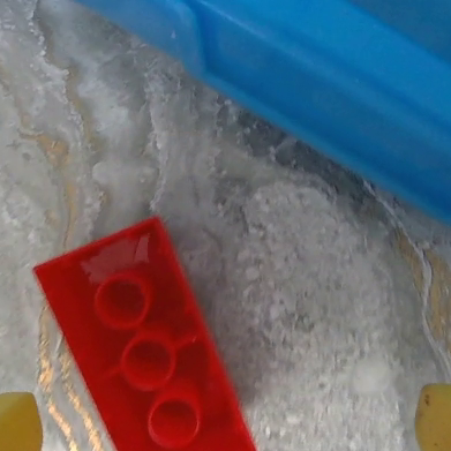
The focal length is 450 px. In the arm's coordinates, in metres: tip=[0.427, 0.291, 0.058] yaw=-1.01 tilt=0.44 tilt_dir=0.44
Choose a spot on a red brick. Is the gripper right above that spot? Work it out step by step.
Red brick: pixel (147, 369)
Where the gripper would land: (223, 382)
Error right in the image ≈ -0.019 m
Error up in the image ≈ 0.004 m
Image right, in the arm's axes = (cos(yaw), sin(yaw)) = (cos(-1.01), sin(-1.01)) = (0.532, -0.847)
Image up, in the arm's axes = (-sin(yaw), cos(yaw)) = (0.847, 0.532)
Move = error right × image right + error up × image up = -0.019 × (0.532, -0.847) + 0.004 × (0.847, 0.532) = (-0.007, 0.018) m
New position = tip + move = (0.427, 0.291) + (-0.007, 0.018) = (0.420, 0.309) m
Distance to move = √((-0.007)² + 0.018²) = 0.019 m
Lined up (within 0.02 m)? 0.019 < 0.02, so yes
